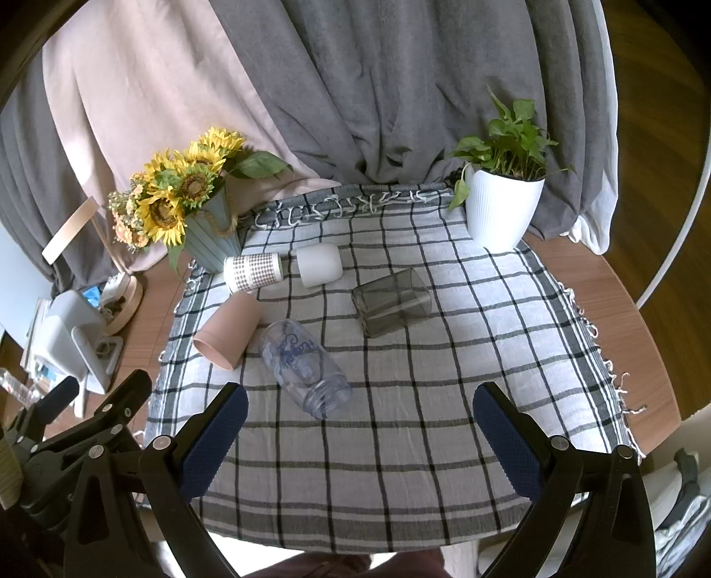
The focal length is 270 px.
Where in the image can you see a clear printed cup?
(305, 363)

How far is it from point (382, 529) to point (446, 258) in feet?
1.351

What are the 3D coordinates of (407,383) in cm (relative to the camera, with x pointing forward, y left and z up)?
(32.3, -6.0, -9.6)

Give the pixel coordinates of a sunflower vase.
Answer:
(196, 209)

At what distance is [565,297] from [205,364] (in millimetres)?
585

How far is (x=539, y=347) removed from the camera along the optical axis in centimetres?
31.8

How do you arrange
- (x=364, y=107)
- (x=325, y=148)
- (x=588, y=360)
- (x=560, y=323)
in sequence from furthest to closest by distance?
(x=325, y=148) → (x=364, y=107) → (x=560, y=323) → (x=588, y=360)

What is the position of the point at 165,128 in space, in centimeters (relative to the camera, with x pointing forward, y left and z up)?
(36.5, 39.7, 36.3)

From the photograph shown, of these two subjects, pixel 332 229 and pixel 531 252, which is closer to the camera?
pixel 531 252

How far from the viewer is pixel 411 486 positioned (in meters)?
0.245

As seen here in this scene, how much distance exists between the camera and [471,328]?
0.357 m

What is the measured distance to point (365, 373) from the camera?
34.0 cm

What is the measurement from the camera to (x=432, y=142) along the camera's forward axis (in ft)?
1.421

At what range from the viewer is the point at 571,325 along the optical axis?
1.066ft

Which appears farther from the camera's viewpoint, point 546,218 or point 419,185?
point 419,185

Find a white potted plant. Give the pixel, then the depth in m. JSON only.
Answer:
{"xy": [505, 200], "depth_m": 0.353}

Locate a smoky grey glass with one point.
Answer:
[391,303]

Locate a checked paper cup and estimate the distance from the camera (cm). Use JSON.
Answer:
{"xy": [252, 269], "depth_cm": 42.3}

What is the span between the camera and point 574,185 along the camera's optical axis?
343 mm

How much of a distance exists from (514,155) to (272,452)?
552mm

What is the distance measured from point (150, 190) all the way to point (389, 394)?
1.484ft

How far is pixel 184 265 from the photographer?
56.9 cm

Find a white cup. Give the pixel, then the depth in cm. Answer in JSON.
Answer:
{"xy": [318, 266], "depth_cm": 40.7}
